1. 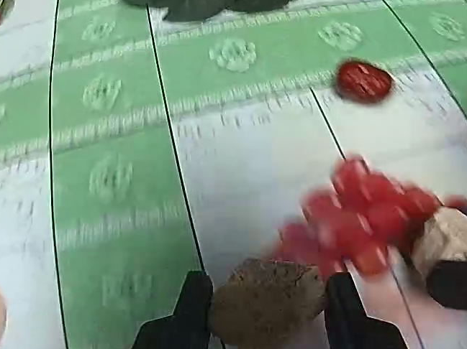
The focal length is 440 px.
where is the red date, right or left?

right

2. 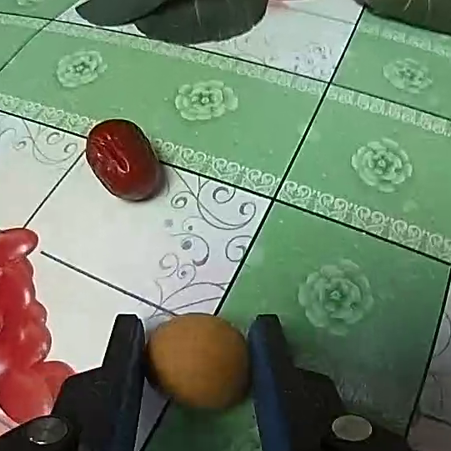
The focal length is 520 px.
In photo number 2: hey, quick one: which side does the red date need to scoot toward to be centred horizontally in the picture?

right

